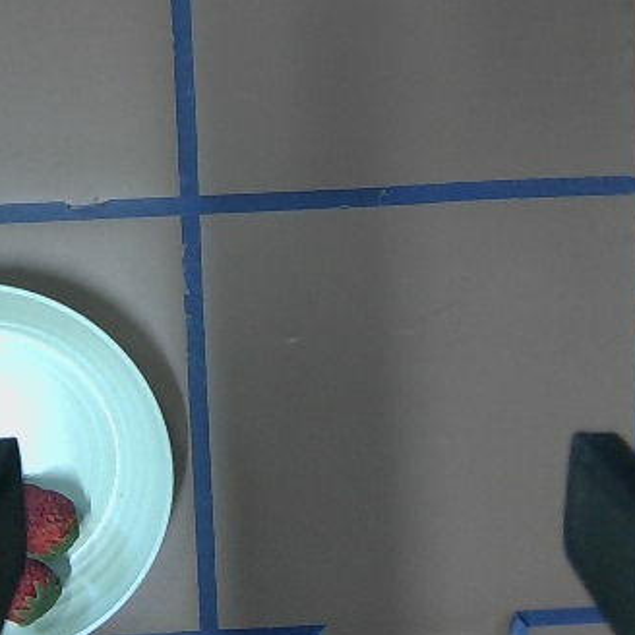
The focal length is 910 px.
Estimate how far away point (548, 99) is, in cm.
46.1
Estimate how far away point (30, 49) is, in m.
0.450
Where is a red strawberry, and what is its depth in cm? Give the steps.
Position in the image: (39, 589)
Edge pixels: (26, 625), (46, 566)
Size in the image = sqrt((46 - 26)**2 + (625 - 566)**2) = 62 px
Real size ~ 3.1 cm
Depth = focal length * real size / size in the image = 910 * 3.1 / 62 = 45.5 cm
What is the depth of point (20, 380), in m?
0.465
